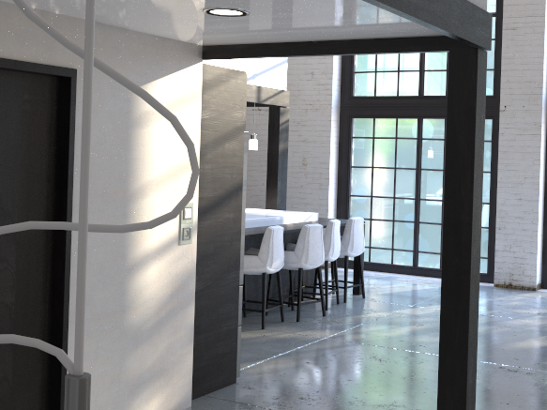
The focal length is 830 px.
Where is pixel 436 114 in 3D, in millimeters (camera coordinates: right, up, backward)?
(2256, 1243, -11336)

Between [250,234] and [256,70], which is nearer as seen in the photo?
[250,234]

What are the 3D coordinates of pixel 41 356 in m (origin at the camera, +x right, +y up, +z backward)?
(-1.18, -0.77, -4.38)

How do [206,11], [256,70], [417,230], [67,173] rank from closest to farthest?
1. [206,11]
2. [67,173]
3. [256,70]
4. [417,230]

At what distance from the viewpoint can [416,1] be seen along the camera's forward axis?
134 inches

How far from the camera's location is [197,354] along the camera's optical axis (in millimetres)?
5542

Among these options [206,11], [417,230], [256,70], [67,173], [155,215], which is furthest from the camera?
[417,230]

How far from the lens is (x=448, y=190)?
4.29 meters

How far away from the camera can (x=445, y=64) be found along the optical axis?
11.3 meters

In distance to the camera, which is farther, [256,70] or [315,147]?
[315,147]

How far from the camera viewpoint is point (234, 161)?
5.76 m

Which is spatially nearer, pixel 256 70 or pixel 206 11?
pixel 206 11

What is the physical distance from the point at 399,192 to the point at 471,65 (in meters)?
7.60

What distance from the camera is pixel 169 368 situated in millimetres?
5178

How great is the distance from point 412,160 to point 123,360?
295 inches

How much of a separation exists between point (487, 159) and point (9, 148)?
8.09 meters

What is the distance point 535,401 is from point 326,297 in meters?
3.42

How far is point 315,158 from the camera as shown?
12074 millimetres

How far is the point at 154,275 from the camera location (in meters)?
5.00

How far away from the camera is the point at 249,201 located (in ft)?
41.7

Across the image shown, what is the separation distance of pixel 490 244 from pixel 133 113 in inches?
289

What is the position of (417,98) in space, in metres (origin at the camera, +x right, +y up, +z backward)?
(2.02, 1.48, -11.47)

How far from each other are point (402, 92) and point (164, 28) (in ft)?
24.6
